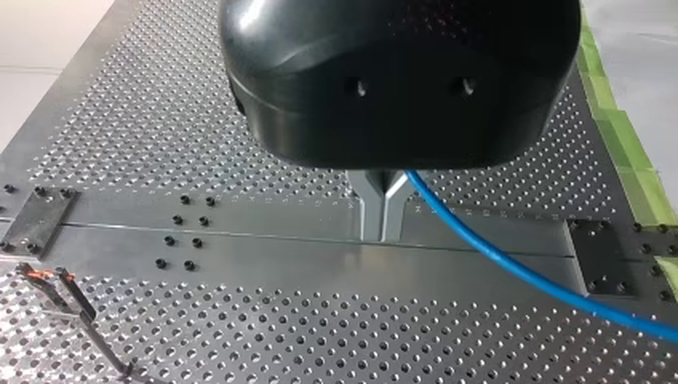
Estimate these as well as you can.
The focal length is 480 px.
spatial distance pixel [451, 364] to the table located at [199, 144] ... 41cm.
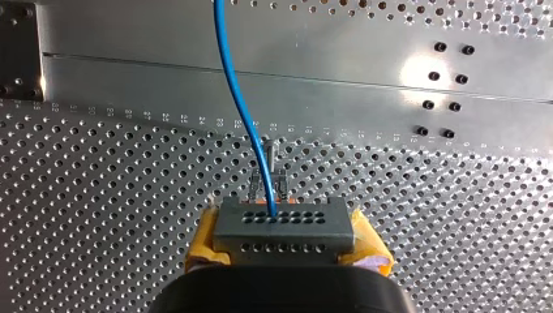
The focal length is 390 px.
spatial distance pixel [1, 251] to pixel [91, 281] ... 11cm.
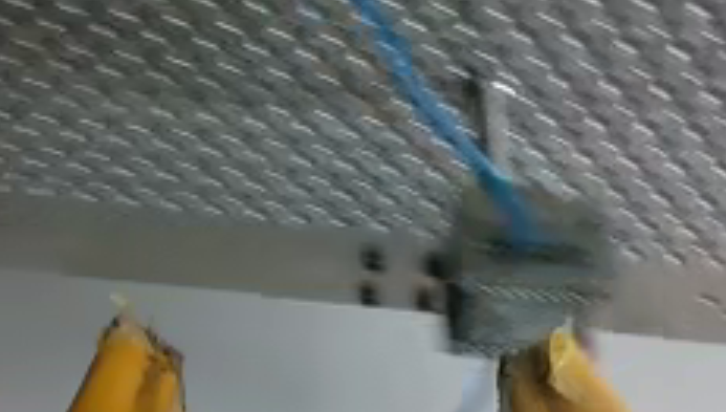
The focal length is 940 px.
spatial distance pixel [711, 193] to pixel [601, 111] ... 7cm.
